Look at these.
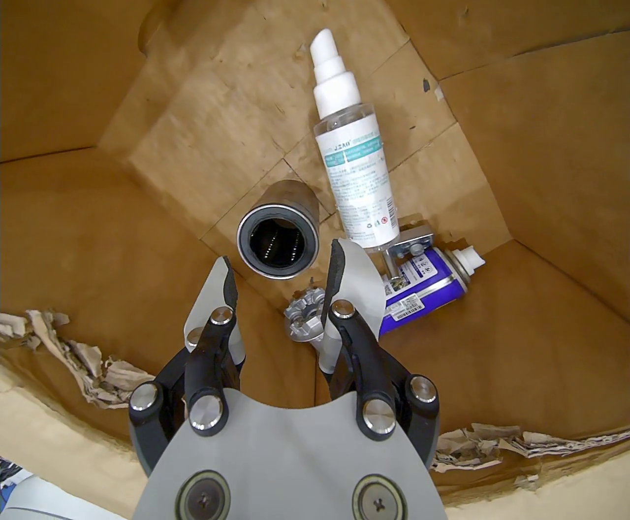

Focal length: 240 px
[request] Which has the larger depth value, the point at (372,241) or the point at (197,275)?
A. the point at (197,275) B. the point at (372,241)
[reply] A. the point at (197,275)
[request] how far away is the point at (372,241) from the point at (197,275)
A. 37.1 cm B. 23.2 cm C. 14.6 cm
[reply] C. 14.6 cm
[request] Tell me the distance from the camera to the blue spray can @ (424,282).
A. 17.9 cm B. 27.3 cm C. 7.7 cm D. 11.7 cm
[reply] A. 17.9 cm
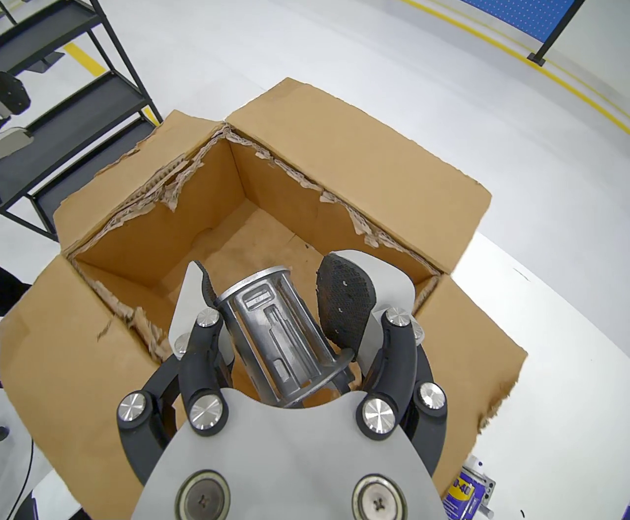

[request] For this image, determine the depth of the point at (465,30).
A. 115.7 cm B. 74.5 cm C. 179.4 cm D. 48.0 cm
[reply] C. 179.4 cm
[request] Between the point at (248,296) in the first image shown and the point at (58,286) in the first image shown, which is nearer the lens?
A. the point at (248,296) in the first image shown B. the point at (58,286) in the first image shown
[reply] B. the point at (58,286) in the first image shown
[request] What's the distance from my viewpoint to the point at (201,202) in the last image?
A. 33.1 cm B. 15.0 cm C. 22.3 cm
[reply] A. 33.1 cm
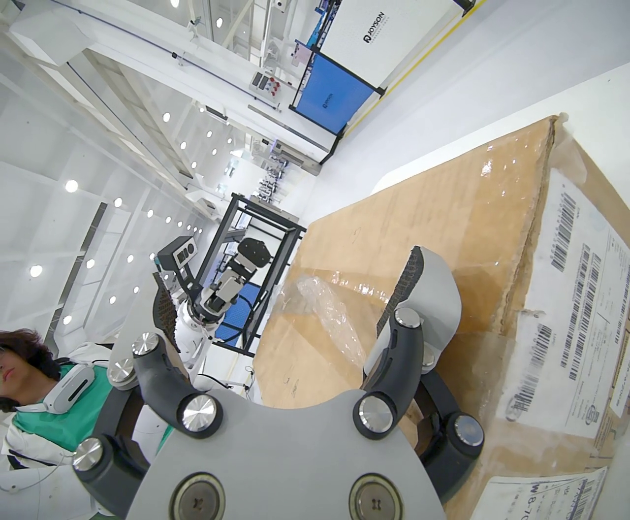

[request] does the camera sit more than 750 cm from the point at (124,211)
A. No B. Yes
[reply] A. No
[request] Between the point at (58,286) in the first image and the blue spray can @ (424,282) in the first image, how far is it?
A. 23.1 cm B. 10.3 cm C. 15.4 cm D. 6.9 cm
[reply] A. 23.1 cm
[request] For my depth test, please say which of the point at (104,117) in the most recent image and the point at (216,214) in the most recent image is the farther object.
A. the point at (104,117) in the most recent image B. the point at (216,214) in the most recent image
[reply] B. the point at (216,214) in the most recent image
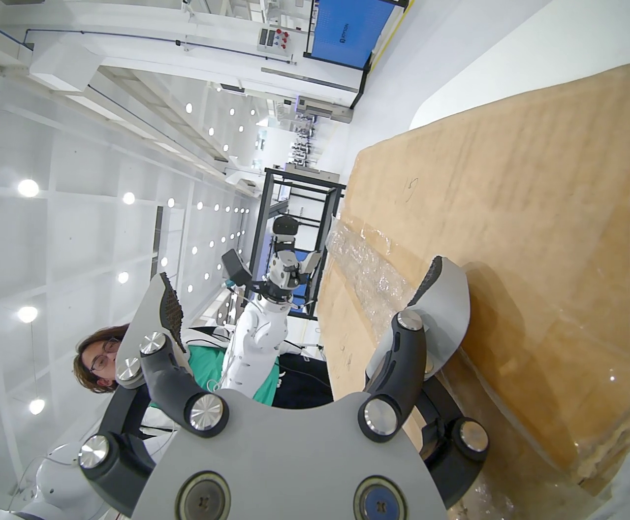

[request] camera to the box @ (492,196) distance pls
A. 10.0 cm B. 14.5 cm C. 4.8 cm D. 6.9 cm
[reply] A. 10.0 cm
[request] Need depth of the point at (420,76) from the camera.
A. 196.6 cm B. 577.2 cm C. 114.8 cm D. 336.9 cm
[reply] A. 196.6 cm
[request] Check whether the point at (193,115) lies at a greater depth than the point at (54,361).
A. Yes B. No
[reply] A. Yes
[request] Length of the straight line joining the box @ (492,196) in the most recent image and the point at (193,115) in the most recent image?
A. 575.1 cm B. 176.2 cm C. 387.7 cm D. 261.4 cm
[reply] A. 575.1 cm
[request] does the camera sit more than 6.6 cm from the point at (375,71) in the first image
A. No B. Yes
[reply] B. Yes
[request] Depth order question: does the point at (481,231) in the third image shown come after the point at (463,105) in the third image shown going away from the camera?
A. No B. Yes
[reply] A. No
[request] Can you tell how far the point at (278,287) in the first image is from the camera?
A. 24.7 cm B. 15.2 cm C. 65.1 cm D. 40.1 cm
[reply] A. 24.7 cm
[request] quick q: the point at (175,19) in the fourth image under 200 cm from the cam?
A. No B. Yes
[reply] A. No
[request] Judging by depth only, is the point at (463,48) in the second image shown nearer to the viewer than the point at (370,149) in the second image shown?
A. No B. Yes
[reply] A. No
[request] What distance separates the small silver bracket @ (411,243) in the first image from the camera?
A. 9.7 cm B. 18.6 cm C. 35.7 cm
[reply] B. 18.6 cm
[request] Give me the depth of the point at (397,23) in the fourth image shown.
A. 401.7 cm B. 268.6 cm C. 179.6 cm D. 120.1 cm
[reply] B. 268.6 cm
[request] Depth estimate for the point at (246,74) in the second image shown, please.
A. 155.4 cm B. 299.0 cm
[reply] A. 155.4 cm
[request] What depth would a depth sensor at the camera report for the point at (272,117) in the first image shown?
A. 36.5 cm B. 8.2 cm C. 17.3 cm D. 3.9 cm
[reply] C. 17.3 cm
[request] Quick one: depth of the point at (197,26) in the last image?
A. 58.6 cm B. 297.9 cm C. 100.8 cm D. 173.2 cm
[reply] B. 297.9 cm
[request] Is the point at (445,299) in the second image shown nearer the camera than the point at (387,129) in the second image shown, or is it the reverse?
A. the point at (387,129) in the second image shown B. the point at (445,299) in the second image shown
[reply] B. the point at (445,299) in the second image shown
